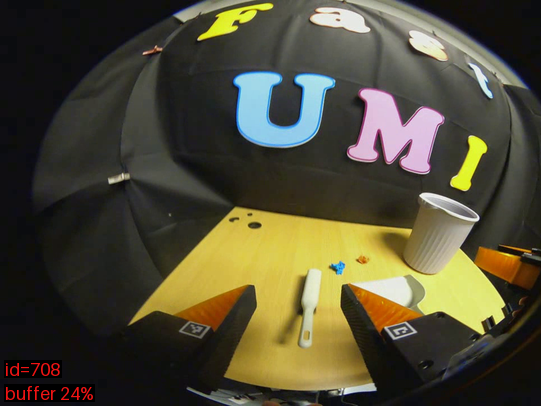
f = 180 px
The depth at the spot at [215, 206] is 30.9 inches.
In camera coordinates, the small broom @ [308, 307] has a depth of 11.6 inches.
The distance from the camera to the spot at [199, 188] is 29.1 inches.
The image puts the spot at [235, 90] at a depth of 19.8 inches.
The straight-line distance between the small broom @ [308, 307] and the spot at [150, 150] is 30.6 inches.
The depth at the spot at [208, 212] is 31.7 inches.
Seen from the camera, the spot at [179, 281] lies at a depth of 15.3 inches.
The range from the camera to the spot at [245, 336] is 10.1 inches.
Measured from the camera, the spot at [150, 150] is 22.6 inches away.
